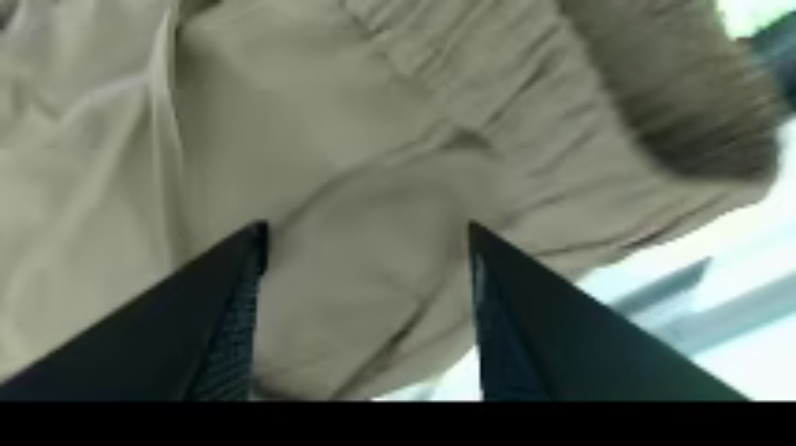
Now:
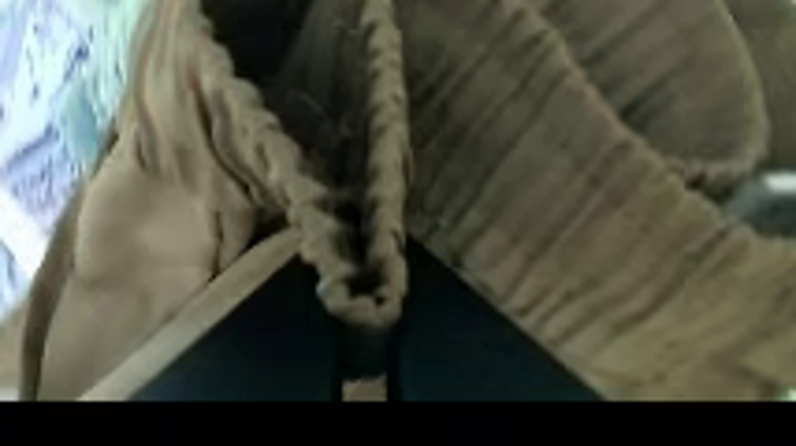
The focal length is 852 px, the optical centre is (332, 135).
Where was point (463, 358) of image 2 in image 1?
on the gripper
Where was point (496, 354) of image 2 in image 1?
on the gripper
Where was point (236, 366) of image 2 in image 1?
on the gripper
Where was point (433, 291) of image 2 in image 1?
on the gripper
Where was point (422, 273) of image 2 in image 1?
on the gripper
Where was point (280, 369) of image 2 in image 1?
on the gripper
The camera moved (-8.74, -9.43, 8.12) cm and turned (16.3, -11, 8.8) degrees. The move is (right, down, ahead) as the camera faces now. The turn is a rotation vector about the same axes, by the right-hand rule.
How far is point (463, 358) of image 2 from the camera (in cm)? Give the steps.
In image 1: it moves with the camera, so can't triangulate
Depth by eye ≈ 11.0 cm
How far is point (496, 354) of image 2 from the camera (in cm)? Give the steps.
In image 1: it moves with the camera, so can't triangulate
Depth by eye ≈ 11.1 cm
